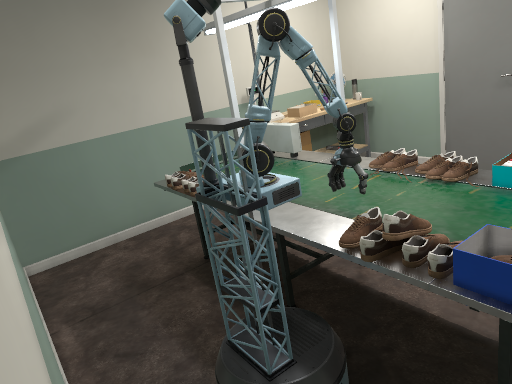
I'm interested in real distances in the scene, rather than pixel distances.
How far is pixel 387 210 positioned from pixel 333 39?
1267mm

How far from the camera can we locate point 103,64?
12.571ft

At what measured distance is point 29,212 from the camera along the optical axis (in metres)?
3.660

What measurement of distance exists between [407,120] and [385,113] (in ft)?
1.090

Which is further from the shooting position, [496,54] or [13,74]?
[496,54]

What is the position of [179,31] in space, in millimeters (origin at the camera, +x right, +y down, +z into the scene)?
(-286, -601, 1482)

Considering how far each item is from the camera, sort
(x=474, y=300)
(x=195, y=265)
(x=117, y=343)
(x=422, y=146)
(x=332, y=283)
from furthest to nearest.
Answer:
(x=422, y=146) > (x=195, y=265) > (x=332, y=283) > (x=117, y=343) > (x=474, y=300)

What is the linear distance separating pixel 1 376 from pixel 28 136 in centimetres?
393.2

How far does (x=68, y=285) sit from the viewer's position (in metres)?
3.414

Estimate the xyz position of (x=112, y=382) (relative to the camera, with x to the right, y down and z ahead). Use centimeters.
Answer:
(-79.6, 105.7, 219.8)

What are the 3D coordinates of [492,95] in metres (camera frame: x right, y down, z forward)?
(2.439, -0.995, 4.085)

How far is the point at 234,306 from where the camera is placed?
2.701 meters

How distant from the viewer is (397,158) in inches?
98.04

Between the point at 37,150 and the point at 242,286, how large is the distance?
2.892m

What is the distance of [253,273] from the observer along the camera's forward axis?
149.3cm

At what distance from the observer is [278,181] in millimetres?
1612

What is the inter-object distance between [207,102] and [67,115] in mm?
1499

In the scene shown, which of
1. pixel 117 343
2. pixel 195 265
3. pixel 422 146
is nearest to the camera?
pixel 117 343

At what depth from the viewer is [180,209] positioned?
455.0 cm

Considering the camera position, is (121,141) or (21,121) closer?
(21,121)

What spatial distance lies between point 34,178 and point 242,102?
241.2 cm

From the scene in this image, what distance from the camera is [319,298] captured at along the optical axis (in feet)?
8.616

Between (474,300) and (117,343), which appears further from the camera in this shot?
(117,343)
